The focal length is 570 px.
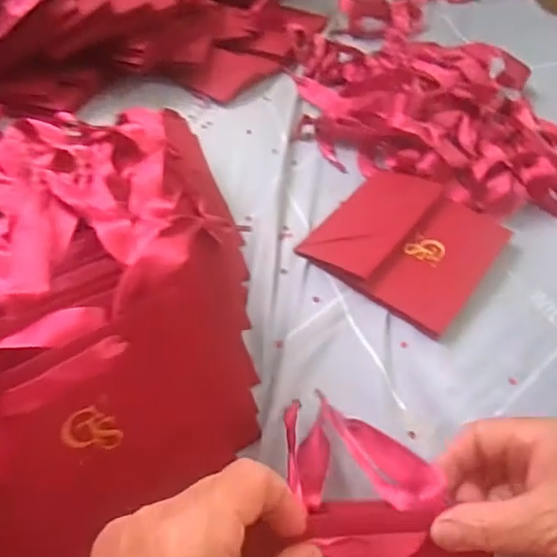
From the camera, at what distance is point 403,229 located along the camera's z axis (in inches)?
19.59

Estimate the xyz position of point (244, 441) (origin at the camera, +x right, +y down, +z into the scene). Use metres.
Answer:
(-0.021, 0.105, 0.367)

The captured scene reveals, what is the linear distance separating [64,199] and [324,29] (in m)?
0.504

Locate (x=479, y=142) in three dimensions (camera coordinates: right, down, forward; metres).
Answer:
(0.210, -0.142, 0.602)

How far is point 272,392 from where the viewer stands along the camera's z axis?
0.394 meters

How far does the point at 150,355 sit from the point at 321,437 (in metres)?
0.122

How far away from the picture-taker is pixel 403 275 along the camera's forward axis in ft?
1.562

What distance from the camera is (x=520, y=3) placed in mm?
885

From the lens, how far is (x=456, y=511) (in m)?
0.283

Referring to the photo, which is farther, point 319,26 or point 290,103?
point 319,26

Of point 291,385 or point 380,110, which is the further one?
point 380,110

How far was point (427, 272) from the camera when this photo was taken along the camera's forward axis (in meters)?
0.481

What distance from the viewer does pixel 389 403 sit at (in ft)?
1.335

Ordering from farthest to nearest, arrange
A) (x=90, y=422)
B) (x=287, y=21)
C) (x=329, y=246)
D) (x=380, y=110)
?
(x=287, y=21), (x=380, y=110), (x=329, y=246), (x=90, y=422)

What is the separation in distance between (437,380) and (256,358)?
13.4cm

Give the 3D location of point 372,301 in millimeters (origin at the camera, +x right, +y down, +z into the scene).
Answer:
(76, 19, 462)

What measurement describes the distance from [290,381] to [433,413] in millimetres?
104

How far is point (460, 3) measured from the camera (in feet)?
2.849

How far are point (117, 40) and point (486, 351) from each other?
475 mm

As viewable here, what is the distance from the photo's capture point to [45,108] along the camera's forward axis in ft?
1.852

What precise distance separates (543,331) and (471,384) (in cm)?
8.7

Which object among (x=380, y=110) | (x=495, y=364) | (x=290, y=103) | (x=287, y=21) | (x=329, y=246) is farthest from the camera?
(x=287, y=21)
